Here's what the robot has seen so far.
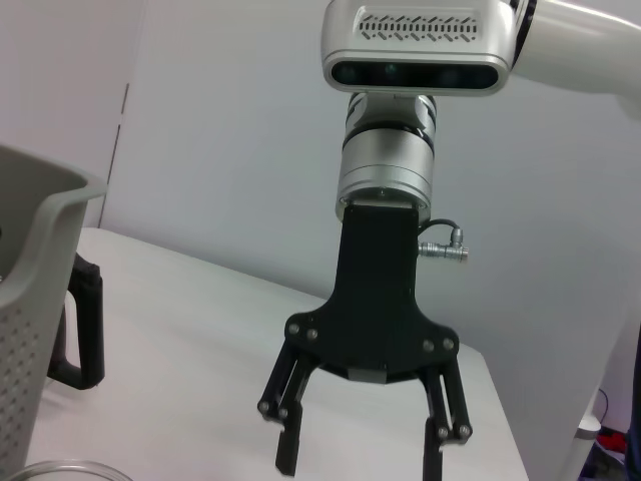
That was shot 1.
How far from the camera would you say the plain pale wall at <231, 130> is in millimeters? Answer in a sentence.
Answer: The plain pale wall at <231, 130> has a depth from the camera of 848 millimetres.
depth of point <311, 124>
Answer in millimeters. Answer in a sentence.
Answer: By my estimate, point <311, 124> is 835 millimetres from the camera.
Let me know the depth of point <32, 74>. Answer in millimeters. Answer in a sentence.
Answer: From where the picture was taken, point <32, 74> is about 656 millimetres away.
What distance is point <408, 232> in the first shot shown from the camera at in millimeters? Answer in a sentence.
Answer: From the lens, point <408, 232> in the first shot shown is about 353 millimetres away.
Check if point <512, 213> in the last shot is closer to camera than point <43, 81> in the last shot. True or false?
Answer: False
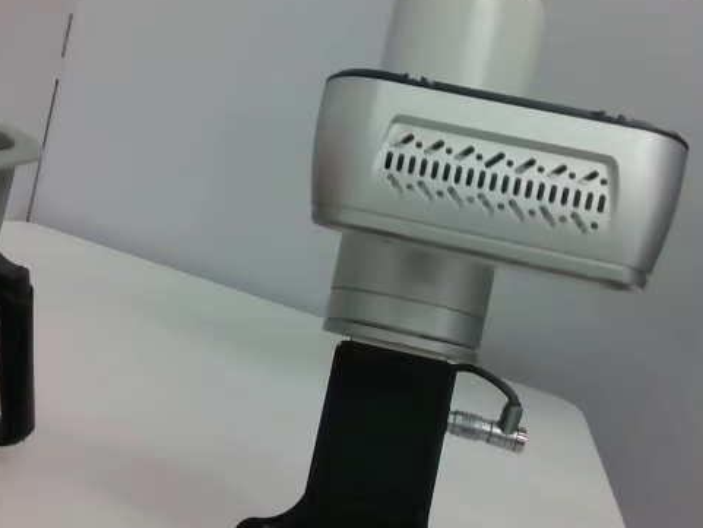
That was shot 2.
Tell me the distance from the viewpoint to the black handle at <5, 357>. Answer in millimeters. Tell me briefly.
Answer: The depth of the black handle at <5, 357> is 434 millimetres.
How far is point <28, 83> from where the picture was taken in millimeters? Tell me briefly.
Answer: Point <28, 83> is at a depth of 820 millimetres.
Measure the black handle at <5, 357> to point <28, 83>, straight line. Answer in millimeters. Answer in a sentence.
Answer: distance from the black handle at <5, 357> to point <28, 83> is roughly 460 millimetres
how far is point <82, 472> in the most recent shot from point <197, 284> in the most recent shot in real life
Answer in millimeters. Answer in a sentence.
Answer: distance from point <197, 284> in the most recent shot to point <82, 472> in the most recent shot is roughly 377 millimetres
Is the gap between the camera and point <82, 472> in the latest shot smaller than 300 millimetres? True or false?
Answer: False
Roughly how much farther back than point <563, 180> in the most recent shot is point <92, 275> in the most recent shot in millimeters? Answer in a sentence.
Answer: Point <92, 275> in the most recent shot is more remote from the camera than point <563, 180> in the most recent shot by 512 millimetres.
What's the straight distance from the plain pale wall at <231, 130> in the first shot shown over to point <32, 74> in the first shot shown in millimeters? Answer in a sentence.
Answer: Between the plain pale wall at <231, 130> in the first shot shown and point <32, 74> in the first shot shown, the distance is 268 millimetres.
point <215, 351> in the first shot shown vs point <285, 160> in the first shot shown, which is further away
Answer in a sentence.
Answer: Between point <285, 160> in the first shot shown and point <215, 351> in the first shot shown, the one that lies farther from the camera is point <285, 160> in the first shot shown.
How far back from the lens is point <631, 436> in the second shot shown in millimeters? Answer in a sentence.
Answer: The distance between the camera and point <631, 436> in the second shot shown comes out to 880 millimetres.
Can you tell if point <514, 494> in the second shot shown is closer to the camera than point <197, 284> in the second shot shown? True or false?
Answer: True
